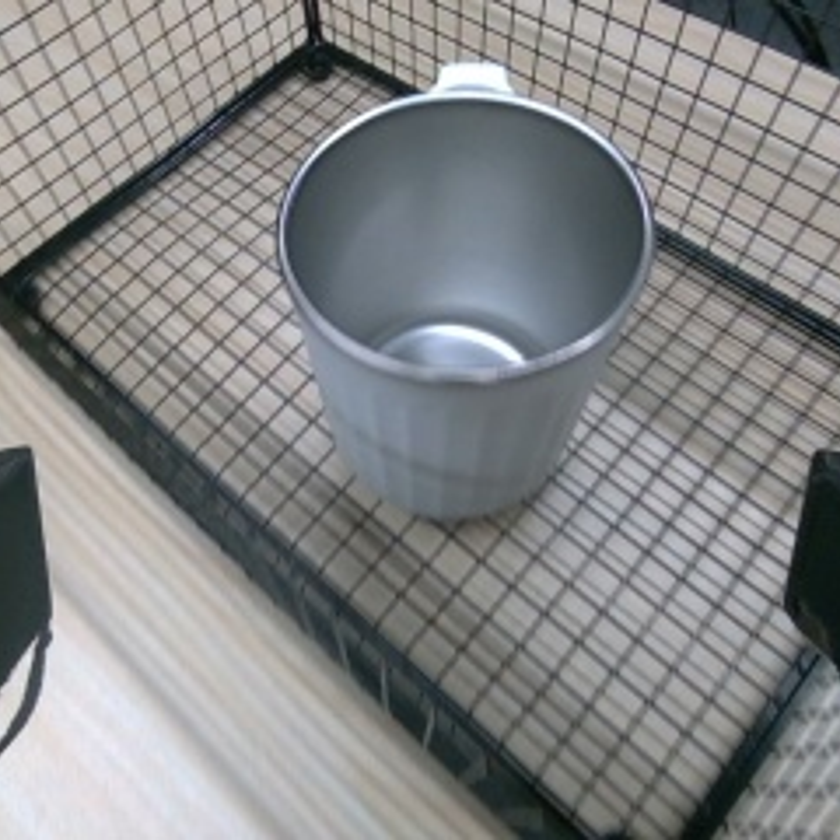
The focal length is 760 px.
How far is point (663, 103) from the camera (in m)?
0.34
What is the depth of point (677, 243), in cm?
29.8
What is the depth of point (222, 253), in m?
0.32
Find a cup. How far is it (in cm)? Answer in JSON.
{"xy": [463, 316], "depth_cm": 27.5}
